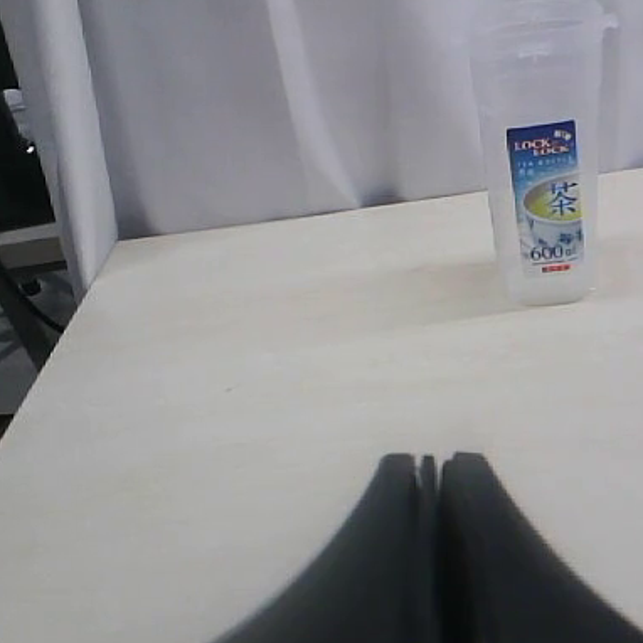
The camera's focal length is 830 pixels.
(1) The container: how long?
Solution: About 18cm
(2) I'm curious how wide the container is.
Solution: About 7cm
